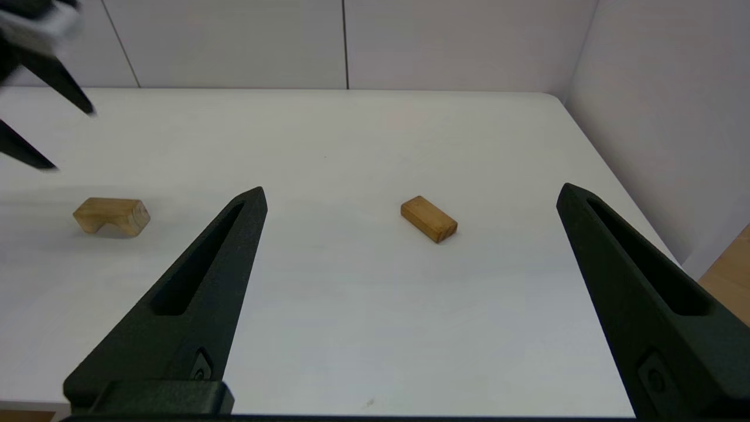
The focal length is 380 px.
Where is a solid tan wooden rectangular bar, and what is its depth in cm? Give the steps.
Pixel: (438, 226)
Endpoints: (406, 201), (450, 235)
Apparent size = √((450 − 406)² + (235 − 201)²) = 56 px
Physical size ≈ 6.1 cm
Depth = focal length × physical size / apparent size = 380 × 6.1 / 56 = 41.4 cm
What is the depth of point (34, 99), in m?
0.683
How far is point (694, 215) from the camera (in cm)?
37.8
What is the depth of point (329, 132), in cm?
57.6
